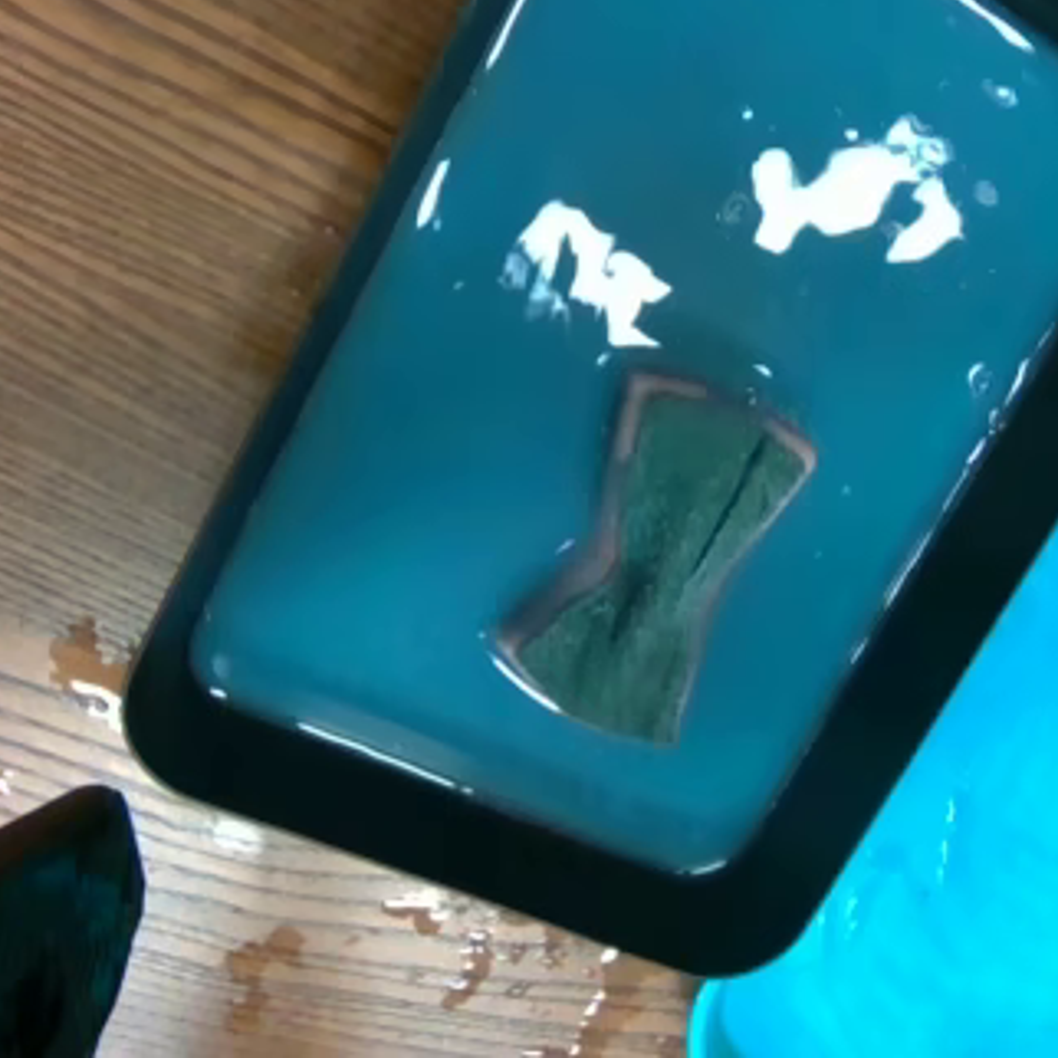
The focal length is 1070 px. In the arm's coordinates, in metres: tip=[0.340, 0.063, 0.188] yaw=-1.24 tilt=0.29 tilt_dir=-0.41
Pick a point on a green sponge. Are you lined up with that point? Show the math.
Green sponge: pixel (708, 464)
Spot straight below the gripper: (511, 425)
Offset right in the picture ≈ 0.046 m
Offset up in the picture ≈ -0.006 m
Picture right, in the arm's axes = (cos(yaw), sin(yaw)) = (cos(-1.24), sin(-1.24)) = (0.325, -0.946)
Picture up, in the arm's axes = (-sin(yaw), cos(yaw)) = (0.946, 0.325)
Move = offset right × picture right + offset up × picture up = 0.046 × (0.325, -0.946) + (-0.006) × (0.946, 0.325) = (0.009, -0.045) m
Goal = tip + move = (0.340, 0.063) + (0.009, -0.045) = (0.349, 0.018) m
Length of the move = √(0.009² + (-0.045)²) = 0.046 m
Lined up (within 0.02 m)? 0.046 ≥ 0.02, so no
